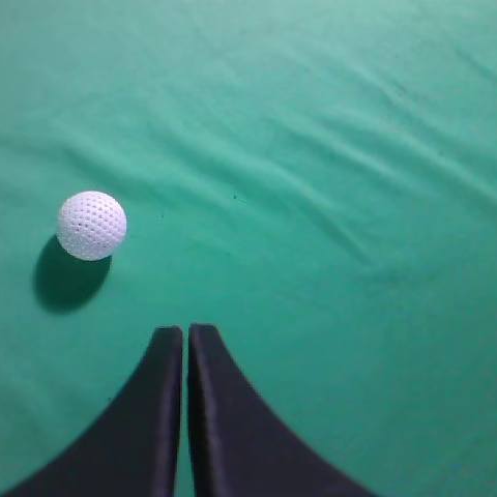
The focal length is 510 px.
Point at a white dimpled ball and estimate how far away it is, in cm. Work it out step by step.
Pixel: (91, 232)
Edges: (92, 192), (92, 260)
Size in pixels = 260 - 192 = 68 px
True size ~ 3.8 cm
Depth = focal length * true size / size in pixels = 510 * 3.8 / 68 = 28.5 cm
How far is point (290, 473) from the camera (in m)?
0.065
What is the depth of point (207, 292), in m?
0.321
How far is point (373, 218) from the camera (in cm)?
36.9
